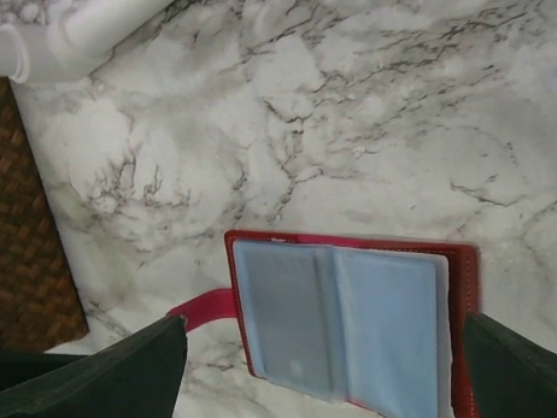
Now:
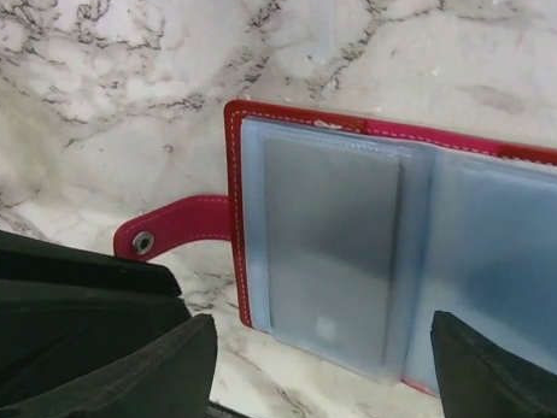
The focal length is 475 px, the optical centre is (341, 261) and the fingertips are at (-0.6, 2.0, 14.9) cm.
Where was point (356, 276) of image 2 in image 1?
[306, 330]
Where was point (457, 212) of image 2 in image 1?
[350, 284]
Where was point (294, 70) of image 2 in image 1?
[258, 211]
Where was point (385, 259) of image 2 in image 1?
[318, 316]
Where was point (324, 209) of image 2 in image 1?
[281, 289]
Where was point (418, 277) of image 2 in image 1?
[341, 326]
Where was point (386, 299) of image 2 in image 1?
[324, 343]
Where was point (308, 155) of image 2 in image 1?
[268, 258]
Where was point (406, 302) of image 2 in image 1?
[337, 343]
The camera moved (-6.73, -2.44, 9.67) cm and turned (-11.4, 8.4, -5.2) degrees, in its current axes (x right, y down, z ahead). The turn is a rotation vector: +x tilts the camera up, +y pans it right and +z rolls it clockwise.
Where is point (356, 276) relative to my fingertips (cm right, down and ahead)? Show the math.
In image 1: (306, 330)
Lens distortion: small
Without the rotation = (306, 330) rotated by (11.4, -8.4, 5.2) degrees = (233, 229)
Disparity in x = 233 - 356 = -123 px
Pixels from centre = 233 - 341 = -108 px
Depth = (focal length × move right - pixels from centre × move ahead) / disparity = (475 × (-6.73) - (-108) × 9.67) / (-123) = (-3196.75 - (-1044.36)) / (-123) = -2152.39 / (-123) = 17.5 cm
Right of the camera = (x - centre x) × depth / focal length = (356 - 341) × 17.5 / 475 = 0.6 cm
Down from the camera = (y - centre y) × depth / focal length = (276 - 261) × 17.5 / 475 = 0.6 cm
From the fingertips = (right, down, depth) - fingertips = (0.6, 0.6, 17.5) - (-0.6, 2.0, 14.9) = (1.2, -1.4, 2.6) cm
Between the fingers? no
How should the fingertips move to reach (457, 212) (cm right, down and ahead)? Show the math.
In image 1: (350, 284)
Lens distortion: small
Without the rotation = (350, 284) rotated by (11.4, -8.4, 5.2) degrees = (282, 186)
Disparity in x = 282 - 457 = -175 px
Pixels from centre = 282 - 341 = -59 px
Depth = (focal length × move right - pixels from centre × move ahead) / disparity = (475 × (-6.73) - (-59) × 9.67) / (-175) = (-3196.75 - (-570.53)) / (-175) = -2626.22 / (-175) = 15.0 cm
Right of the camera = (x - centre x) × depth / focal length = (457 - 341) × 15.0 / 475 = 3.7 cm
Down from the camera = (y - centre y) × depth / focal length = (212 - 261) × 15.0 / 475 = -1.5 cm
From the fingertips = (right, down, depth) - fingertips = (3.7, -1.5, 15.0) - (-0.6, 2.0, 14.9) = (4.3, -3.5, 0.1) cm
Between the fingers? no
